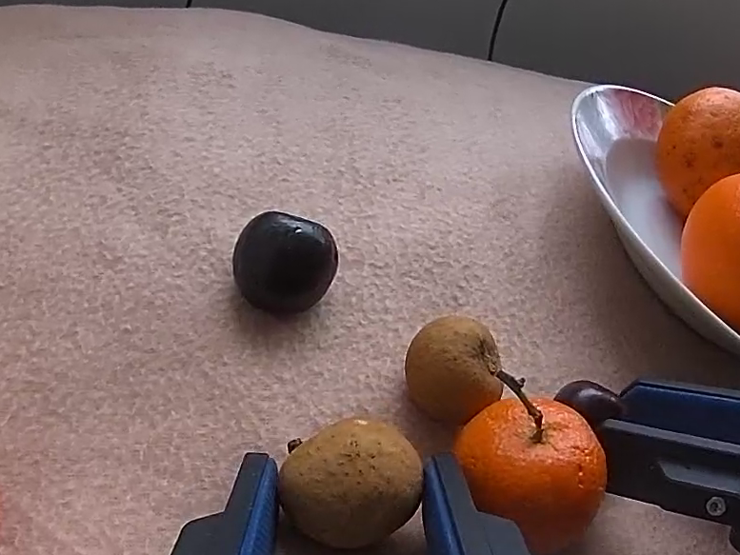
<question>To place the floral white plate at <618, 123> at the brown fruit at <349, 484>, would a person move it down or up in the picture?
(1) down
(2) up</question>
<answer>1</answer>
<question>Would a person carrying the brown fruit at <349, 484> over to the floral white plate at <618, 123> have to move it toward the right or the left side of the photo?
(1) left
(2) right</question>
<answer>2</answer>
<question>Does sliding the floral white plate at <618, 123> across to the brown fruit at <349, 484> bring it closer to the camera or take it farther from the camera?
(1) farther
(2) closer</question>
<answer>2</answer>
